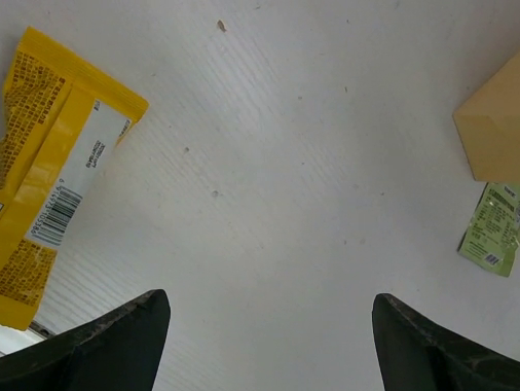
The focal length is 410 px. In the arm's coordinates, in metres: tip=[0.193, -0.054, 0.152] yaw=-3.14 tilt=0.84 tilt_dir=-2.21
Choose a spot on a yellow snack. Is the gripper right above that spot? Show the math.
Yellow snack: pixel (69, 112)
Going straight down, the gripper lands at: (157, 233)
Gap right in the picture: about -0.047 m
Gap up in the picture: about 0.070 m
Picture right, in the arm's axes = (cos(yaw), sin(yaw)) = (cos(-3.14), sin(-3.14)) = (-1.000, -0.002)
Picture up, in the arm's axes = (-sin(yaw), cos(yaw)) = (0.002, -1.000)
Move = gap right * picture right + gap up * picture up = -0.047 * (-1.000, -0.002) + 0.070 * (0.002, -1.000) = (0.047, -0.070) m
Goal = tip + move = (0.193, -0.054) + (0.047, -0.070) = (0.240, -0.124) m
Distance to move = sqrt(0.047^2 + (-0.070)^2) = 0.084 m
Lined up (within 0.02 m)? 0.084 >= 0.02, so no
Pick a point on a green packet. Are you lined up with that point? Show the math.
Green packet: pixel (498, 223)
Going straight down, the gripper lands at: (157, 233)
Gap right in the picture: about 0.362 m
Gap up in the picture: about -0.026 m (measured in the arm's xy plane; from this camera angle, the point appears above the landing spot)
Picture right, in the arm's axes = (cos(yaw), sin(yaw)) = (cos(-3.14), sin(-3.14)) = (-1.000, -0.002)
Picture up, in the arm's axes = (-sin(yaw), cos(yaw)) = (0.002, -1.000)
Move = gap right * picture right + gap up * picture up = 0.362 * (-1.000, -0.002) + (-0.026) * (0.002, -1.000) = (-0.362, 0.025) m
Goal = tip + move = (0.193, -0.054) + (-0.362, 0.025) = (-0.169, -0.029) m
Distance to move = sqrt((-0.362)^2 + 0.025^2) = 0.363 m
Lined up (within 0.02 m)? 0.363 >= 0.02, so no
